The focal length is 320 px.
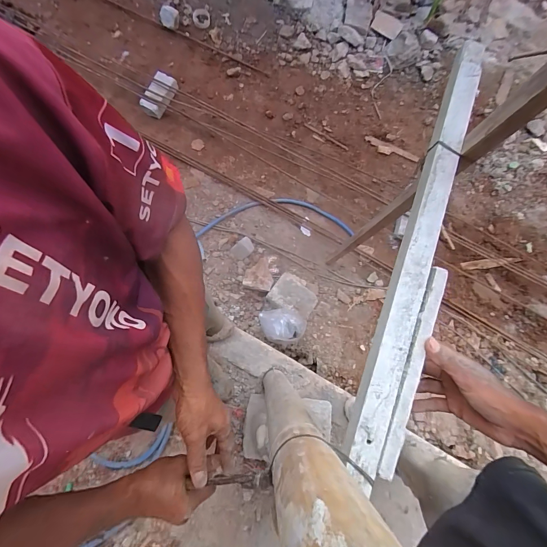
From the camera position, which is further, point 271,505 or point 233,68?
point 233,68

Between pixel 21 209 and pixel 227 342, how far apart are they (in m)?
1.14

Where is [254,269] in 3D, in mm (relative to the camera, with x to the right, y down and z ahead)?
(-82, -23, 1410)

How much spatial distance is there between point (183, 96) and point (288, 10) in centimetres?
80.2

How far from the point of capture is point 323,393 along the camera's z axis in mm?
1239

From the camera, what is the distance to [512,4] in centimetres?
161.7

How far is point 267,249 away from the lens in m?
1.49

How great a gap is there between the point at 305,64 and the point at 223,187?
0.83m

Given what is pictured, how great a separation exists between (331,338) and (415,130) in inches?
45.13

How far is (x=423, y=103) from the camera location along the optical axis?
5.250ft

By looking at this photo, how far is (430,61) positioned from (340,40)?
491 millimetres

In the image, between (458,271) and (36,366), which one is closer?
(36,366)

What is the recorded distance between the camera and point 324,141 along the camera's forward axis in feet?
5.21

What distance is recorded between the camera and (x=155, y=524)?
1155 millimetres

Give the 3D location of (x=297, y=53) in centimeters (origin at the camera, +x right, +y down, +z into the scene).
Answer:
(13.3, -119.5, 164.2)

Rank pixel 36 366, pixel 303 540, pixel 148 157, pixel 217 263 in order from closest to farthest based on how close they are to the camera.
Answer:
pixel 36 366
pixel 303 540
pixel 148 157
pixel 217 263

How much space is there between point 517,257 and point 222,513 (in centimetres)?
166.0

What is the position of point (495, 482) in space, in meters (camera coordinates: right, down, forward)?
(0.317, 0.296, 0.471)

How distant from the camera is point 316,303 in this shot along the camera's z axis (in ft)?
4.55

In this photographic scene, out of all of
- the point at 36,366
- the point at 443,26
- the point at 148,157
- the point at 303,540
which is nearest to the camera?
the point at 36,366

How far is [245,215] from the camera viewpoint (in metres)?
1.51

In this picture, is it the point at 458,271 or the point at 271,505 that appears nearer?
the point at 271,505

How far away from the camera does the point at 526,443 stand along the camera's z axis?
1.166 ft
